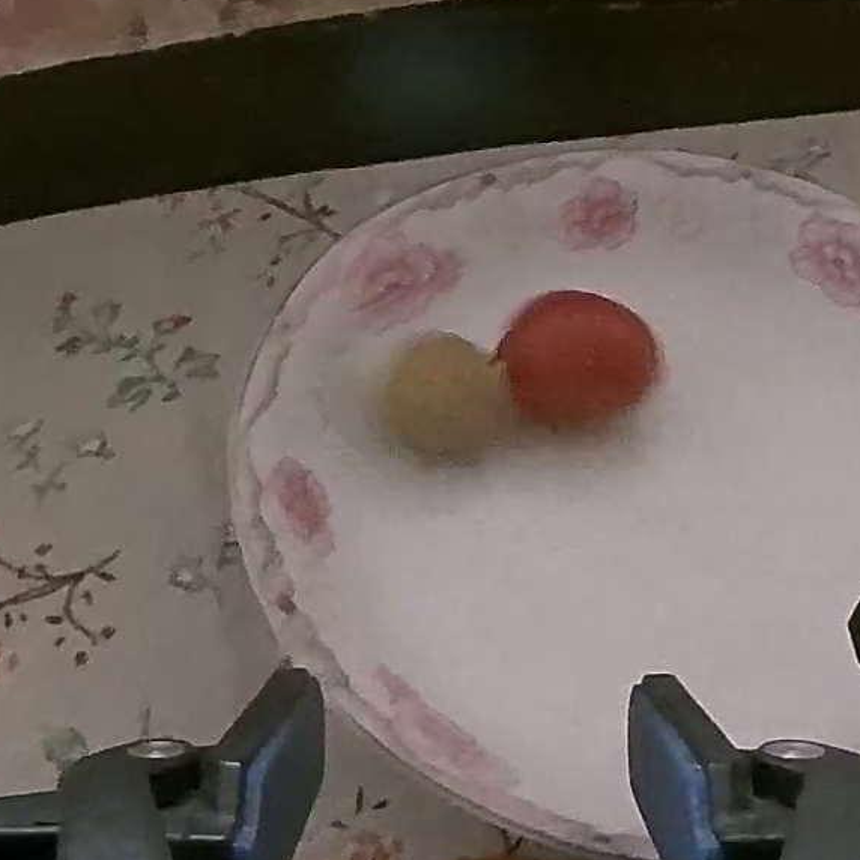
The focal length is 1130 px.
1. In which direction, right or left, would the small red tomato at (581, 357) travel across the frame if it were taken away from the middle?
right
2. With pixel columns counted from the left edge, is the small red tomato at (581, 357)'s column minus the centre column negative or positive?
positive
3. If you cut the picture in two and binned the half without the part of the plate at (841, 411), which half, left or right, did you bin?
left
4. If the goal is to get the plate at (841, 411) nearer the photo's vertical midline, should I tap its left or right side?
right
